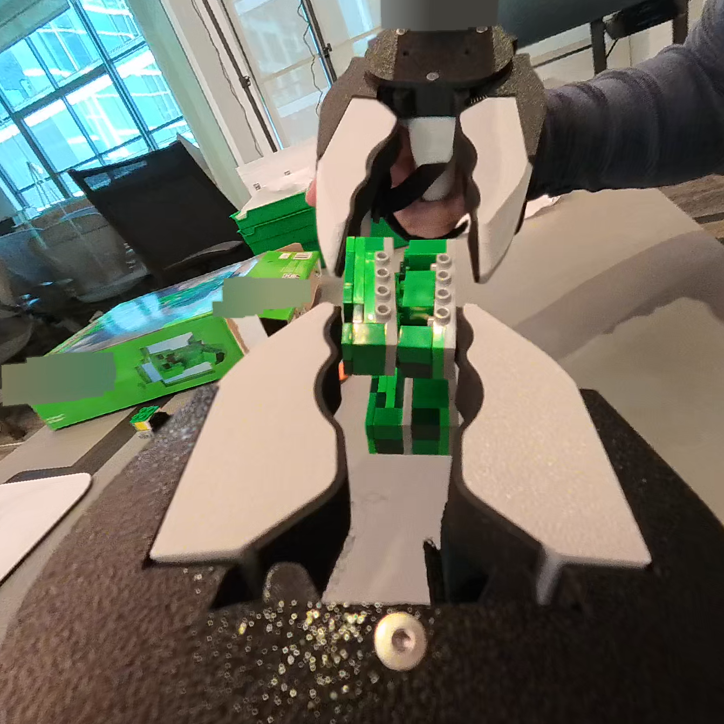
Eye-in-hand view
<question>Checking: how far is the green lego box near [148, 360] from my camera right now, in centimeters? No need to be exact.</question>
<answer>49 cm</answer>
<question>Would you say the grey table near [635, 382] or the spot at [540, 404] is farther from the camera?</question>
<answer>the grey table near [635, 382]</answer>
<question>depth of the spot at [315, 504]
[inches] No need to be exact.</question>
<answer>3 in</answer>
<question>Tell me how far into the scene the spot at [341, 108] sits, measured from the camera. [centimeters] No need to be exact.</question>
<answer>20 cm</answer>
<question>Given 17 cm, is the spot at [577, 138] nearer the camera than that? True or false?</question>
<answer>false</answer>
